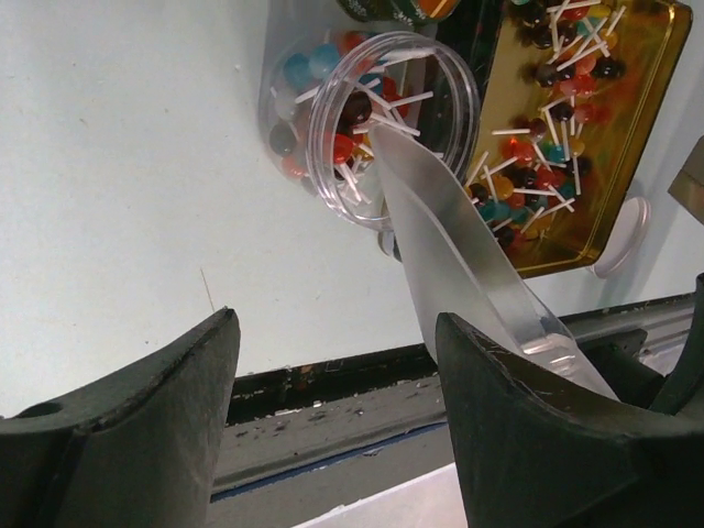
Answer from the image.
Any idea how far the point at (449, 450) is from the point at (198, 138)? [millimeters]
372 millimeters

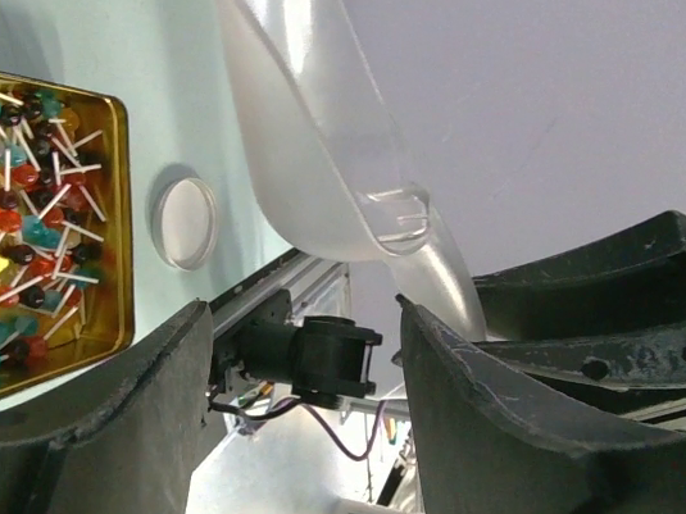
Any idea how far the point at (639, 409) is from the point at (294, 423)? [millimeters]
577 millimeters

